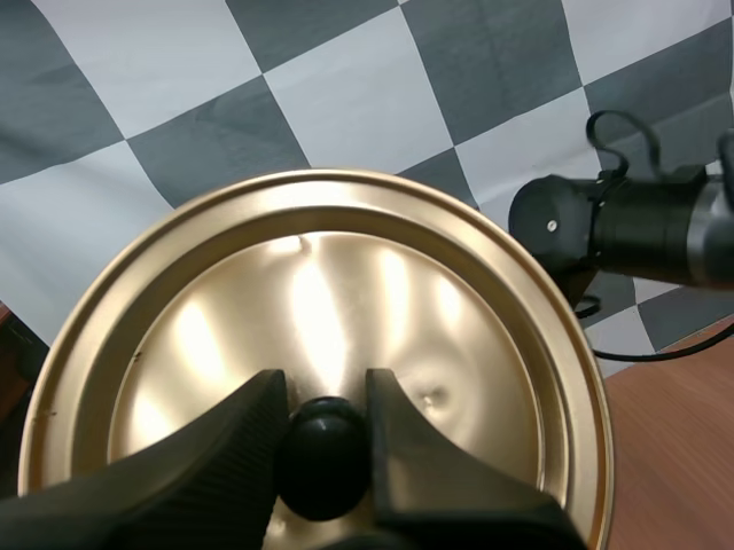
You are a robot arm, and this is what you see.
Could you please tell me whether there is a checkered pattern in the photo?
Yes, there is a checkered pattern on the surface in the background.
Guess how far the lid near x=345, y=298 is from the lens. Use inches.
5.9 inches
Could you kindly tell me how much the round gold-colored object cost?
Sorry, I can't tell from a photo.
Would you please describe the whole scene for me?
A round, shiny gold-colored metal object sits in front of the gripper's dark fingers, with a dark ball-like shape between them. Behind it is a grey and white checkered sheet, with a reddish-brown wood-like surface at the lower right. A black mechanical device with a cable is on the right.
